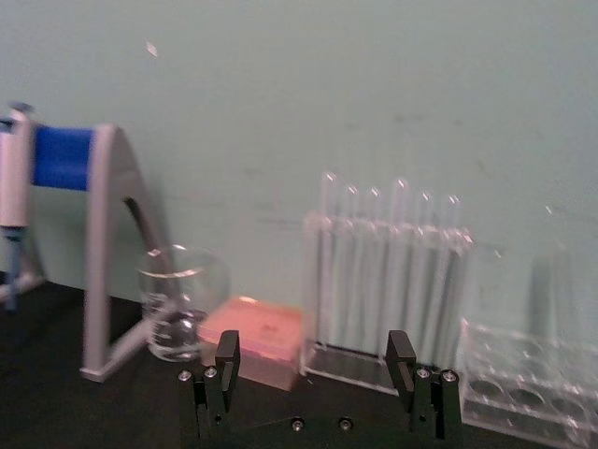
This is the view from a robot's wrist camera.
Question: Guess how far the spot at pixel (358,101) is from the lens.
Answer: ~0.381 meters

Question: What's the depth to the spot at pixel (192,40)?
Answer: ~0.421 meters

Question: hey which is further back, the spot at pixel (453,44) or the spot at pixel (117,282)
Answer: The spot at pixel (117,282)

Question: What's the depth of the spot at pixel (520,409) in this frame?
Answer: ~0.348 meters

